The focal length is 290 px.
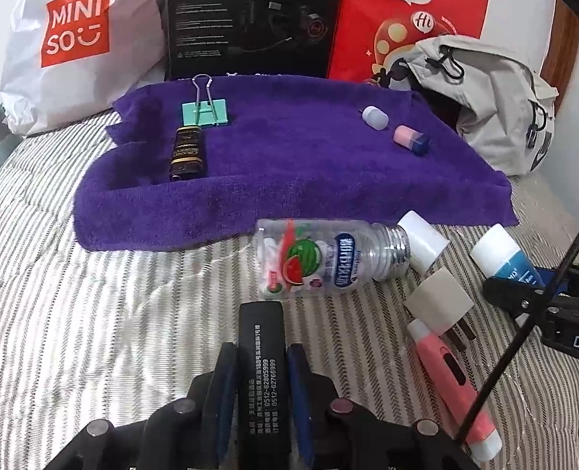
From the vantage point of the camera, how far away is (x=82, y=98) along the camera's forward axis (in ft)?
0.800

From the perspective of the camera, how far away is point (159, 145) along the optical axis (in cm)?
21.6

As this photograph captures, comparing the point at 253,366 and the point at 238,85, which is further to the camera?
the point at 238,85

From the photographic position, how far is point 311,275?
131 mm

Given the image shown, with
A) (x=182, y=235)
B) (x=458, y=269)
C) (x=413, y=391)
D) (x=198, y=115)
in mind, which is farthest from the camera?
(x=198, y=115)

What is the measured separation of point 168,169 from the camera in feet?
0.660

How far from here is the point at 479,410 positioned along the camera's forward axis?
93 mm

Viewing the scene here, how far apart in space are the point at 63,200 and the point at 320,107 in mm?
280

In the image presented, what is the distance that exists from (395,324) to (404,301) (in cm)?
1.7

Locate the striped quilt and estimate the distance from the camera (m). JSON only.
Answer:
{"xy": [79, 328], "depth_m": 0.113}

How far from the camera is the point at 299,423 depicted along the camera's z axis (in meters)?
0.074

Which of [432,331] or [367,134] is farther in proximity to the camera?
[367,134]

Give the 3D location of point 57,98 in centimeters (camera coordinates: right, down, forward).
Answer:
(-26.3, -17.9, 22.6)

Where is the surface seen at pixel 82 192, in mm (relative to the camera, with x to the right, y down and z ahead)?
(-118, -30, 134)

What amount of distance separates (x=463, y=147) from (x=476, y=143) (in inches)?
3.53

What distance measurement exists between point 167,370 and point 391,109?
0.367 meters

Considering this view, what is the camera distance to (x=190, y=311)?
0.430 feet

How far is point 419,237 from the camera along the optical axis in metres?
0.153
